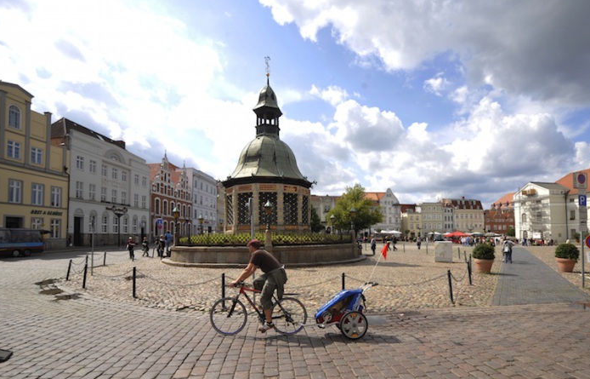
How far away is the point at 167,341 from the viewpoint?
624cm

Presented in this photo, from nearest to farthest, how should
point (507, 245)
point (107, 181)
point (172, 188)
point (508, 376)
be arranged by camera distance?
point (508, 376) → point (507, 245) → point (107, 181) → point (172, 188)

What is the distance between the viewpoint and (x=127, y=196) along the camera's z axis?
162 ft

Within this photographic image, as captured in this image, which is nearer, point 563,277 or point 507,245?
point 563,277

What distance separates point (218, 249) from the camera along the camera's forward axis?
1856 cm

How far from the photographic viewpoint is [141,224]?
51.8m

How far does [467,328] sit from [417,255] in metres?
26.0

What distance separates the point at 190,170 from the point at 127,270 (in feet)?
172

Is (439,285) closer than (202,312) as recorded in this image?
No

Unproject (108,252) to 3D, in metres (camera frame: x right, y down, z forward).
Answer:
(-16.95, 5.72, 32.59)

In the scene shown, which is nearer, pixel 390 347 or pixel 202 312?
pixel 390 347

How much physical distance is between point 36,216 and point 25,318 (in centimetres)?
3336

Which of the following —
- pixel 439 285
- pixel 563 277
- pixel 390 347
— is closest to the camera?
pixel 390 347

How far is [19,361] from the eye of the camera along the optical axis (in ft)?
17.2

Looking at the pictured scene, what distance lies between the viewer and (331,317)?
21.5 ft

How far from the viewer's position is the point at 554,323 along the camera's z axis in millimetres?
7433

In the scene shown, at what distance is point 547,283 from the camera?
13.5 meters

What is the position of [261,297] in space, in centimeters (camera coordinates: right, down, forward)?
(-61, 196, 652)

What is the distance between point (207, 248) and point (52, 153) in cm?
2905

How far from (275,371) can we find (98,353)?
2.90 m

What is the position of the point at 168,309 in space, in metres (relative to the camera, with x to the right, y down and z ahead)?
(-3.13, 2.97, 8.89)

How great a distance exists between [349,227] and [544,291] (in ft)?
174

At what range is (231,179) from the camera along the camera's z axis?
27751 millimetres
